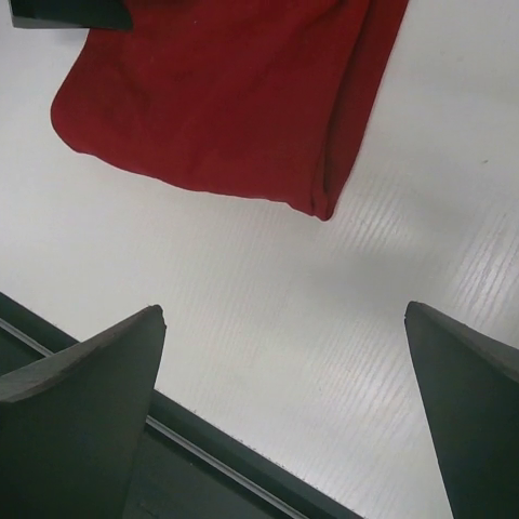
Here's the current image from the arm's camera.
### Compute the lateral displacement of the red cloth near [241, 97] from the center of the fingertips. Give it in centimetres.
Should be 3 centimetres left.

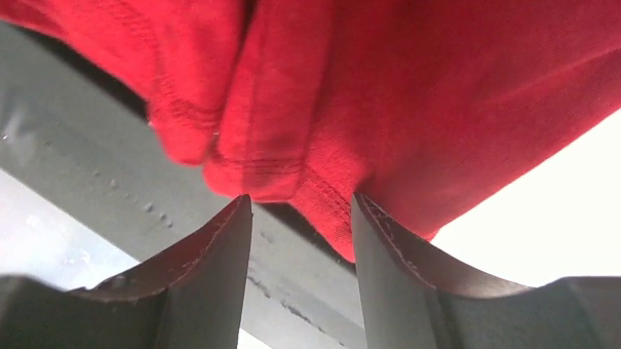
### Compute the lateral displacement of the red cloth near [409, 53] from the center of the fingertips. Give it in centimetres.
Should be 3 centimetres right.

